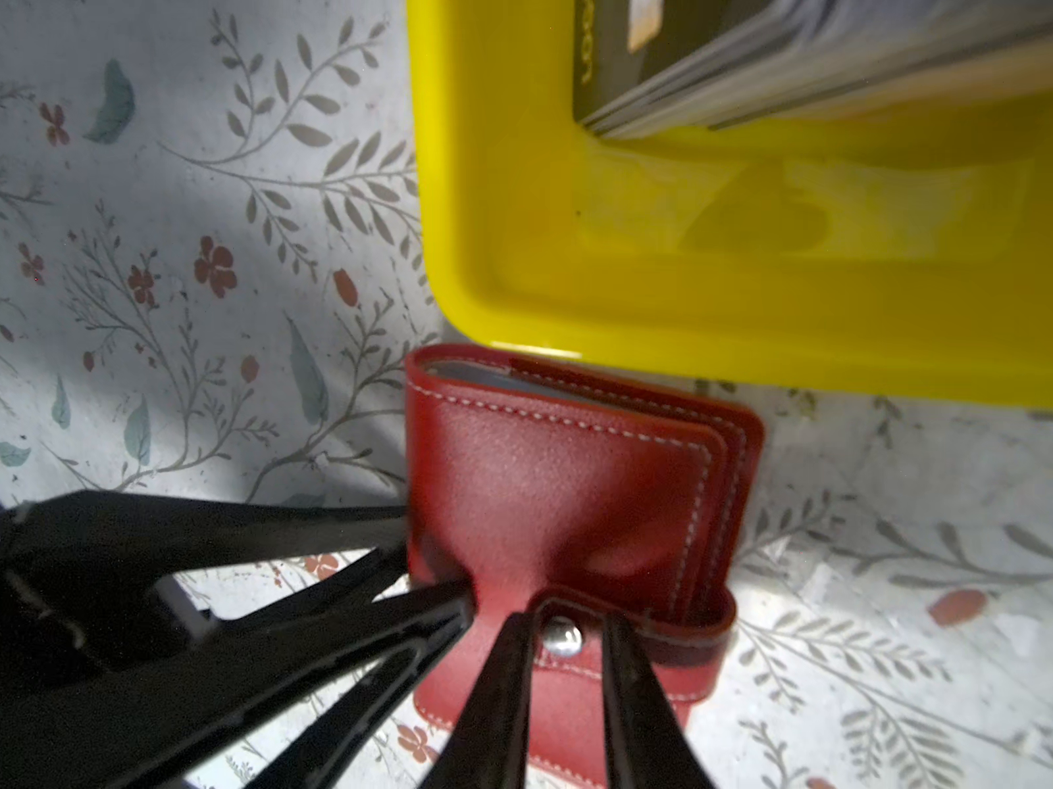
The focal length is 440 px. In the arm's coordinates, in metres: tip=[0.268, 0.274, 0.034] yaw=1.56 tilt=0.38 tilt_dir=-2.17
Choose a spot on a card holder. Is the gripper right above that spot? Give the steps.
Card holder: pixel (561, 491)
Going straight down, the gripper lands at: (576, 640)
Error right in the image ~ -0.003 m
Error up in the image ~ 0.032 m
Image right, in the arm's axes = (cos(yaw), sin(yaw)) = (cos(1.56), sin(1.56)) = (0.011, 1.000)
Image up, in the arm's axes = (-sin(yaw), cos(yaw)) = (-1.000, 0.011)
Move = error right * image right + error up * image up = -0.003 * (0.011, 1.000) + 0.032 * (-1.000, 0.011) = (-0.032, -0.003) m
Goal = tip + move = (0.268, 0.274) + (-0.032, -0.003) = (0.236, 0.271) m
Distance to move = sqrt((-0.032)**2 + (-0.003)**2) = 0.032 m
Lined up (within 0.02 m)? 0.032 >= 0.02, so no
